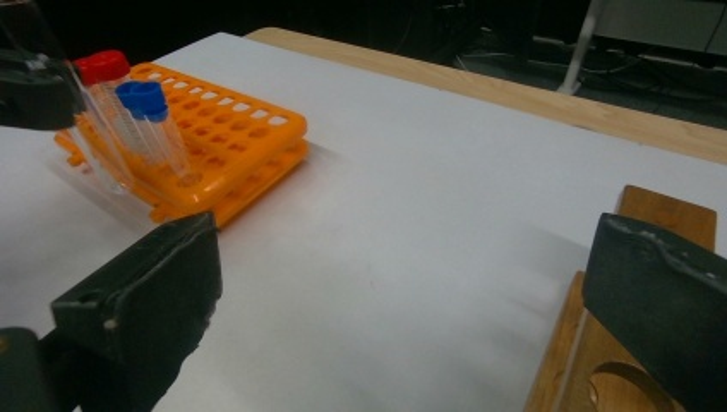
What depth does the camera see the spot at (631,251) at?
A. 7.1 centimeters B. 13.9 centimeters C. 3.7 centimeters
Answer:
A
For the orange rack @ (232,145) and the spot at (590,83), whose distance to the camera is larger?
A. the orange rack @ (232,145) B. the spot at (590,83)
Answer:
B
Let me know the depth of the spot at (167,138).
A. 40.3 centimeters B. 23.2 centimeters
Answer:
B
